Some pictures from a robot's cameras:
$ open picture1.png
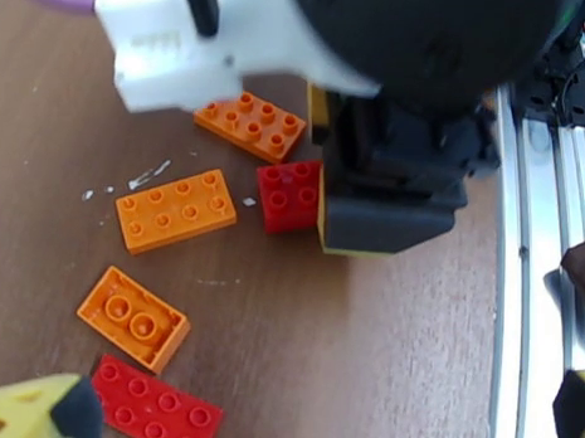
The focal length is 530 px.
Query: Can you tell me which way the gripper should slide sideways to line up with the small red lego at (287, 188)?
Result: left
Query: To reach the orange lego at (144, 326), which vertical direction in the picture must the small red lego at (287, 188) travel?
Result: down
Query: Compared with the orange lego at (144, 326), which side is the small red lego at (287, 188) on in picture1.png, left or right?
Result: right
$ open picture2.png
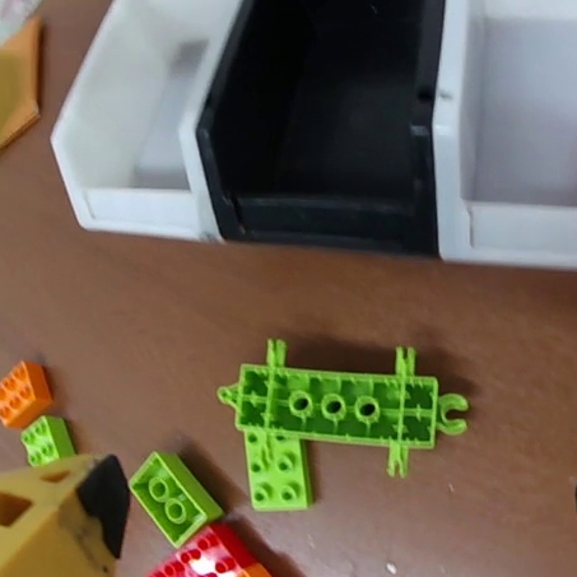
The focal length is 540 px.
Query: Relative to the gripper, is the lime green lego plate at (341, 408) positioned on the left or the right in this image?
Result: left
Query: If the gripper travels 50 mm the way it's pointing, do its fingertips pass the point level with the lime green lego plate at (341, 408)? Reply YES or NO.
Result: NO
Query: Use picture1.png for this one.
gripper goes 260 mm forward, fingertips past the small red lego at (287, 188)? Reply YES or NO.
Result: YES
